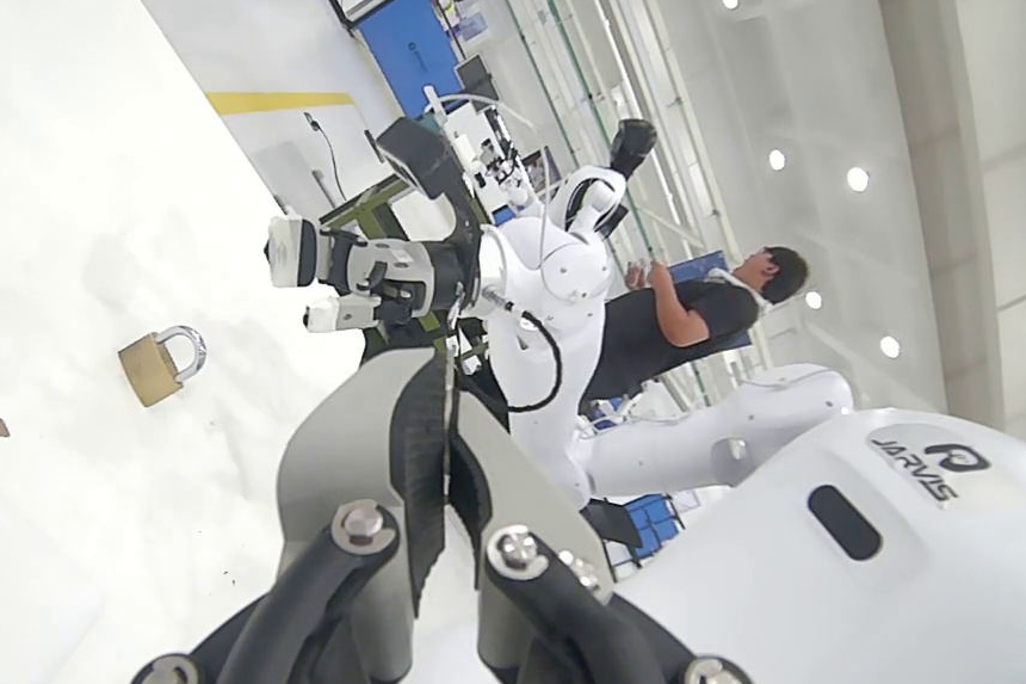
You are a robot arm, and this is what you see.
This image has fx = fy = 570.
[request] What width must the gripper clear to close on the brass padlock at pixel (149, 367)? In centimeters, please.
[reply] 4 cm
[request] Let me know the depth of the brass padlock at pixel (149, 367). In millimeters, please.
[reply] 401 mm
